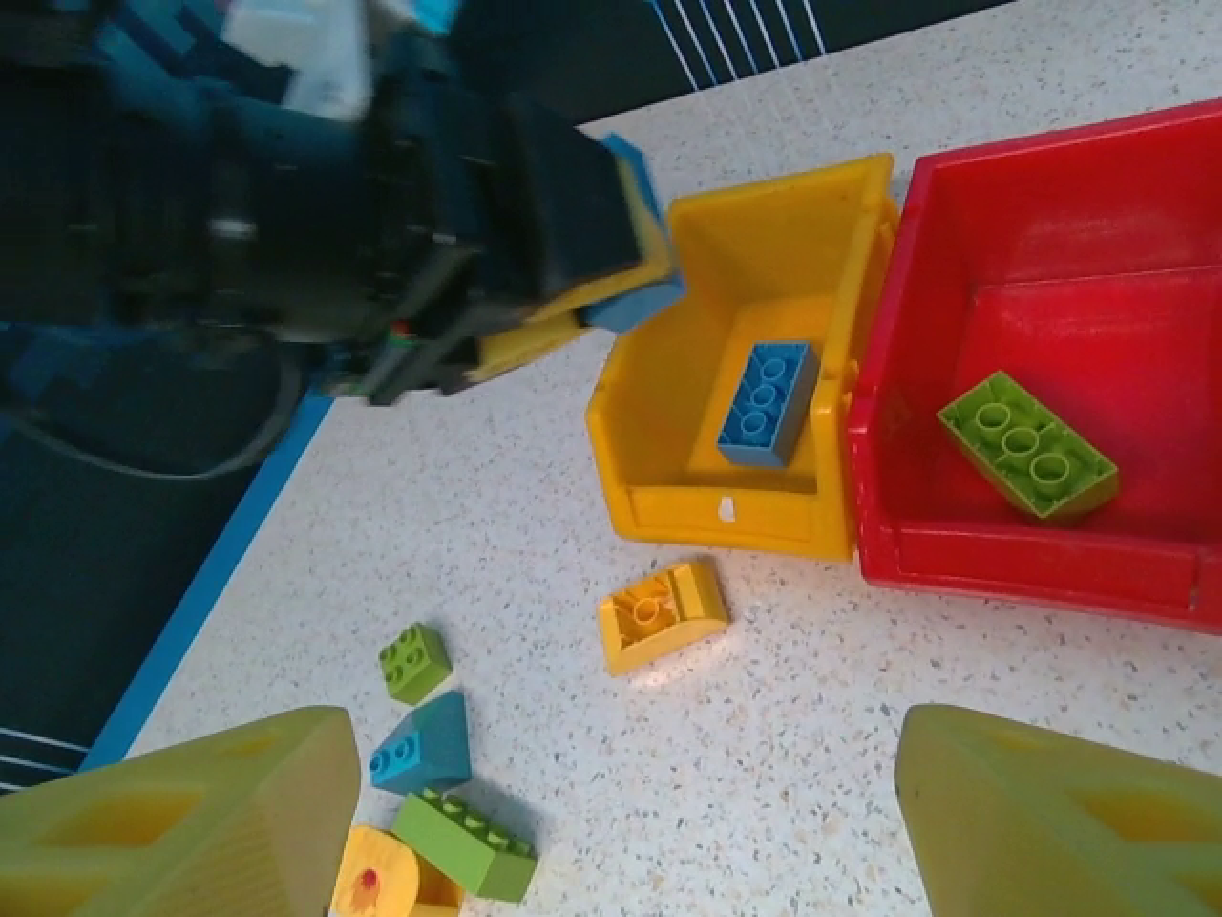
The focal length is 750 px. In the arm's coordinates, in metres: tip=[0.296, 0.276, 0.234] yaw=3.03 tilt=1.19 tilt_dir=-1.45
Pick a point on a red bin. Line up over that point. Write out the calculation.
Red bin: at (1070, 249)
Where the gripper would land: below the image
Gap right in the image ≈ 0.117 m
Gap up in the image ≈ 0.245 m
Image right, in the arm's axes = (cos(yaw), sin(yaw)) = (cos(3.03), sin(3.03)) = (-0.994, 0.111)
Image up, in the arm's axes = (-sin(yaw), cos(yaw)) = (-0.111, -0.994)
Move = gap right * image right + gap up * image up = 0.117 * (-0.994, 0.111) + 0.245 * (-0.111, -0.994) = (-0.143, -0.231) m
New position = tip + move = (0.296, 0.276) + (-0.143, -0.231) = (0.153, 0.045) m
Length of the move = sqrt((-0.143)^2 + (-0.231)^2) = 0.272 m
Lined up already (within 0.02 m)? 0.272 >= 0.02, so no
